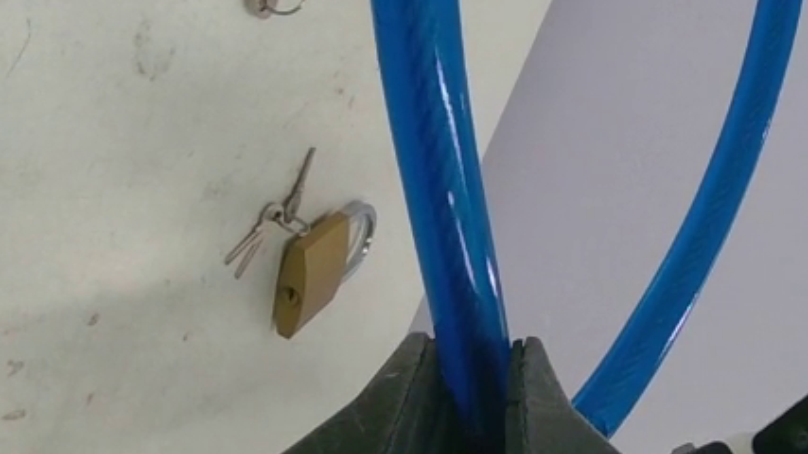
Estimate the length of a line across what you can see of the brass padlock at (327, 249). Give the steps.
Physical span ≈ 9.4 cm
Edges: (273, 317), (364, 205)
Apparent span = √((364 - 273)² + (317 - 205)²) = 144 px
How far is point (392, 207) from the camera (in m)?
0.60
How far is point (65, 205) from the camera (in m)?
0.28
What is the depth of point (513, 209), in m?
0.83
